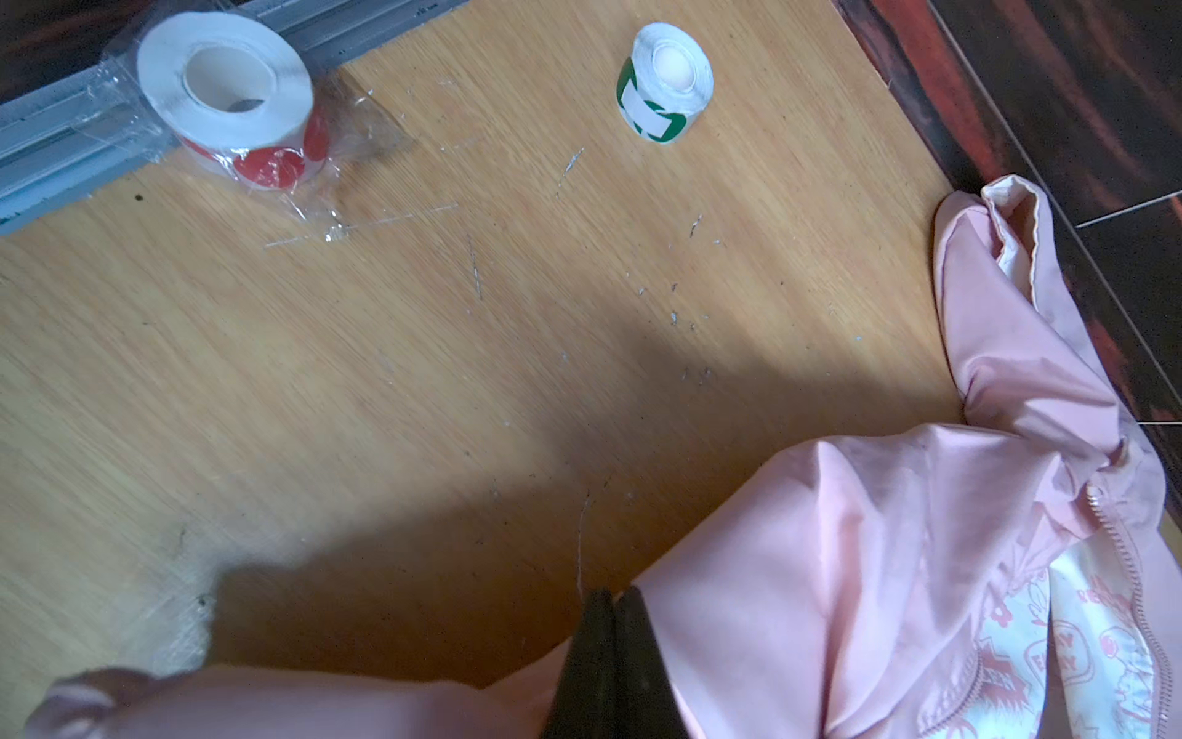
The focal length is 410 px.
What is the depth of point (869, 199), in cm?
33.3
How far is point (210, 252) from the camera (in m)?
0.175
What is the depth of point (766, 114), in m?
0.306
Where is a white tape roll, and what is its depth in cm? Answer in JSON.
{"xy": [667, 75], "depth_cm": 24.3}
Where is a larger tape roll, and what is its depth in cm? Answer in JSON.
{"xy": [223, 75], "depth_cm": 16.1}
